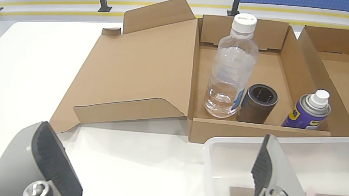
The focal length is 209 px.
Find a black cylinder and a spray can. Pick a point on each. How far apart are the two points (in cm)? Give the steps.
Black cylinder: at (260, 101), depth ≈ 33.1 cm
Spray can: at (308, 112), depth ≈ 28.8 cm
Difference in the image plane ≈ 5.4 cm
Depth difference = 33.1 - 28.8 = 4.3 cm
Distance = √(difference in the image plane² + depth difference²) = √(5.4² + 4.3²) = 6.9 cm
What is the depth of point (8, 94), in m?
0.46
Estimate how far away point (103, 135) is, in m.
0.39
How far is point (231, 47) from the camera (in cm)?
29.1
